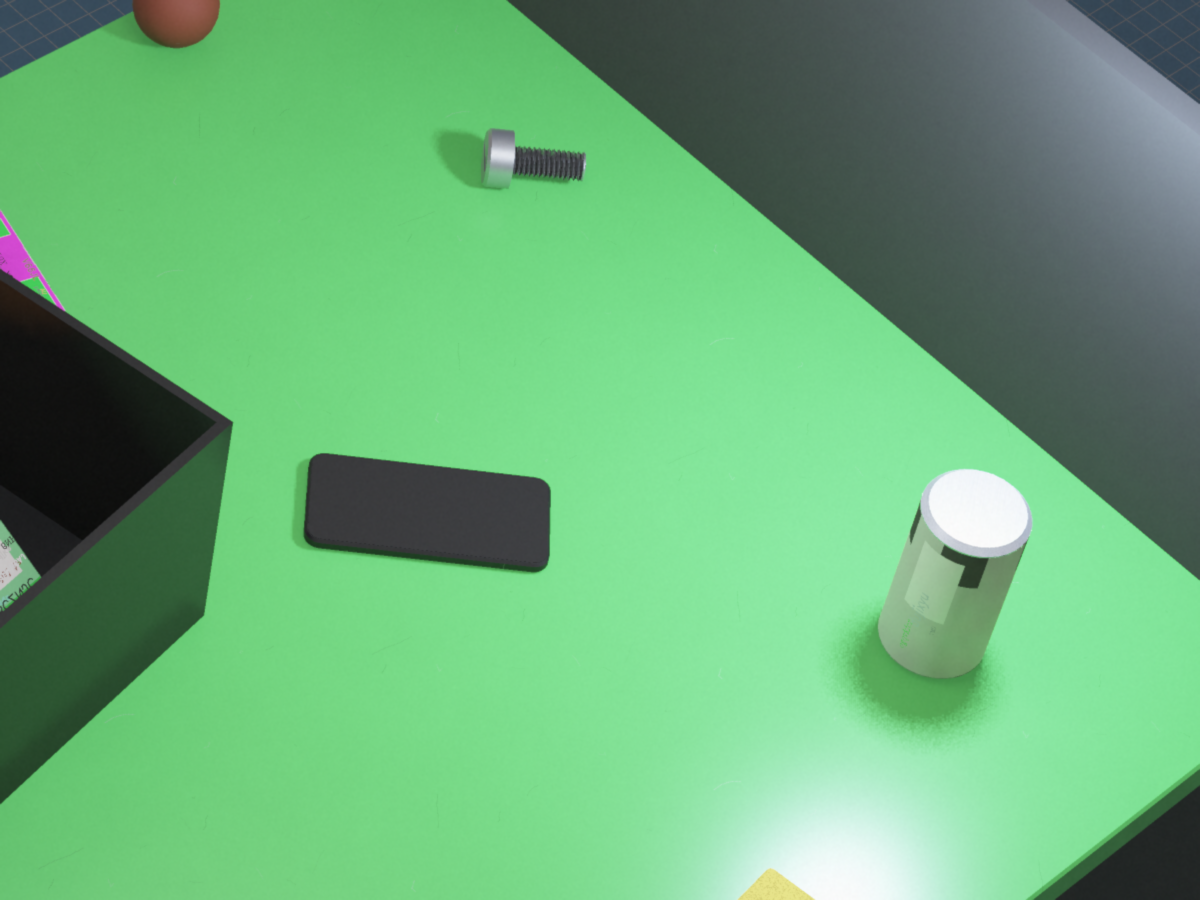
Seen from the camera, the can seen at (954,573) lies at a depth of 2.33 metres.
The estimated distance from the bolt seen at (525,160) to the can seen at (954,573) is 0.45 metres.
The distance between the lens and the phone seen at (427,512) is 2.41 metres.
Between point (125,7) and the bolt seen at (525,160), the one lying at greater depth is point (125,7).
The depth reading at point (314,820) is 2.26 metres.
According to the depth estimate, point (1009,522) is 2.33 metres from the camera.
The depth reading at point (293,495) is 2.41 metres.
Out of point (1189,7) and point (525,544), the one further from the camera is point (1189,7).
